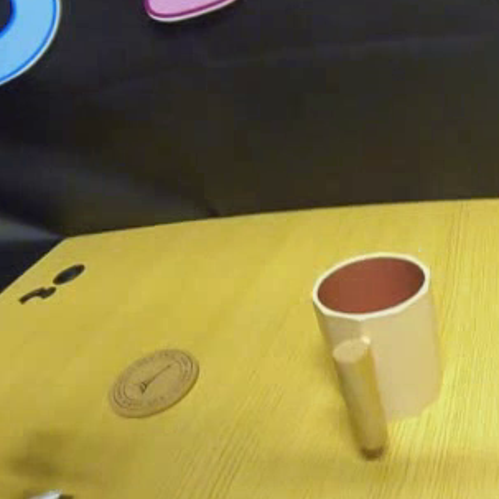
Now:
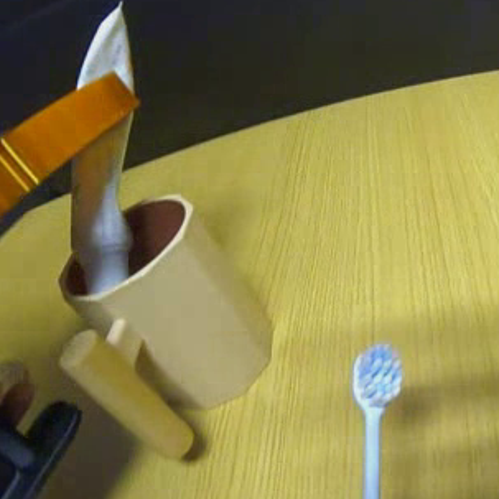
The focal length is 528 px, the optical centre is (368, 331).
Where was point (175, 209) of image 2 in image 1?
[414, 268]
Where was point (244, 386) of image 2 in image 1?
[419, 410]
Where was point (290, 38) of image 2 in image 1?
[474, 137]
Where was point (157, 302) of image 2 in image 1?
[390, 331]
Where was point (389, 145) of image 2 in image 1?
out of view
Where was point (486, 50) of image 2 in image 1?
out of view
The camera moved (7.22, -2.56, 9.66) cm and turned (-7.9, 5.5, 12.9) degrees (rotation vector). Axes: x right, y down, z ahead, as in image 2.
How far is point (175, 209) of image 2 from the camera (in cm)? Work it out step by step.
Same point in image 1: (414, 268)
Lens distortion: too large to triangulate
Depth ≈ 24.6 cm
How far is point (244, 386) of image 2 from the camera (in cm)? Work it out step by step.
Same point in image 1: (419, 410)
Lens distortion: too large to triangulate
Depth ≈ 27.2 cm
